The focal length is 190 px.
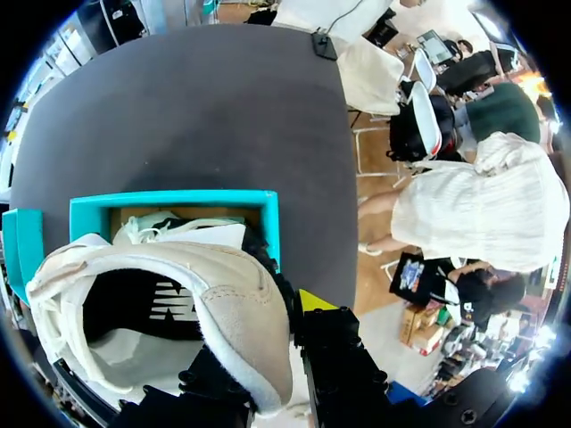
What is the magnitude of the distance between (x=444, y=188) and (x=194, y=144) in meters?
0.81

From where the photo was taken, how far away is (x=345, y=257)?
432 millimetres

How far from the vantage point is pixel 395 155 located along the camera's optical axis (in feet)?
3.03

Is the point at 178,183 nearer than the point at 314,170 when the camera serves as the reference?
Yes

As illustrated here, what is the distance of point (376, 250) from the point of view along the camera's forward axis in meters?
1.16

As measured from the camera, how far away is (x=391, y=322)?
140.7cm

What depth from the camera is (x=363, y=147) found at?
1282mm

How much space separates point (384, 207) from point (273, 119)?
30.83 inches

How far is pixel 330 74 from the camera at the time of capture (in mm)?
439

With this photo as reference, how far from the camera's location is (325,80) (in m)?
0.43

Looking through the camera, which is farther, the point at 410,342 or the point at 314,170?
the point at 410,342

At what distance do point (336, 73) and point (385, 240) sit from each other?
964 mm

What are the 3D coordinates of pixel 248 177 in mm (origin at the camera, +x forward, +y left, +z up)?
(378, 73, 84)

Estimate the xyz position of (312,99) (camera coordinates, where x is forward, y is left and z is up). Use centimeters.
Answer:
(42.0, -7.6, 31.2)

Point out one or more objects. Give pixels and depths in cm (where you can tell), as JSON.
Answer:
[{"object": "shoebox", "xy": [179, 201]}, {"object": "held shoe", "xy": [170, 227], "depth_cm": 25.9}]

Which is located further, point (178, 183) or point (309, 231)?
point (309, 231)

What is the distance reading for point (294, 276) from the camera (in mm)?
400

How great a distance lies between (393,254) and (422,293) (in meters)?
0.51
